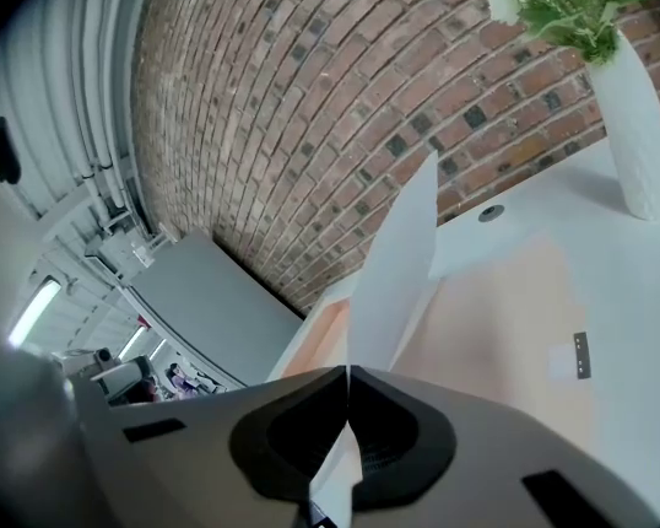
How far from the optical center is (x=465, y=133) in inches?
11.79

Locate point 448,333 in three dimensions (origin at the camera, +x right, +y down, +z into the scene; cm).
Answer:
(15.9, 9.3, 21.0)

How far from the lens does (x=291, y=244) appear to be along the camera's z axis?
0.82 m

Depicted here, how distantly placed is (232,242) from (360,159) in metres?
0.92

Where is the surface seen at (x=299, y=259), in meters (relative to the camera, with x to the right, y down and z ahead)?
(-0.140, -0.021, 0.864)

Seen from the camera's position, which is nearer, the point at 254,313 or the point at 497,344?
the point at 497,344

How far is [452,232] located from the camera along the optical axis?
15.04 inches

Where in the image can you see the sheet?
(398, 264)

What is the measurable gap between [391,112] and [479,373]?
51.3 centimetres

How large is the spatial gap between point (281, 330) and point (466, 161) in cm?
112.5

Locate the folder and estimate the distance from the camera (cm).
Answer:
(497,327), 15.7 cm

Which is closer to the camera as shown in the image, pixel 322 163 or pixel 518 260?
pixel 518 260

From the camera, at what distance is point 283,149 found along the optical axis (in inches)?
21.17

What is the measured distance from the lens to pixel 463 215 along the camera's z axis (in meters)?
0.40

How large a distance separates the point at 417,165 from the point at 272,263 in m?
0.83

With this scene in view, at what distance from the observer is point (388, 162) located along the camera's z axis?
431 mm

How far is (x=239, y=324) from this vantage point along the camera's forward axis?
36.62 inches

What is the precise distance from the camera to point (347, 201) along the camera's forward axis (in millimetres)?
560

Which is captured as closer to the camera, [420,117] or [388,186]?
[420,117]
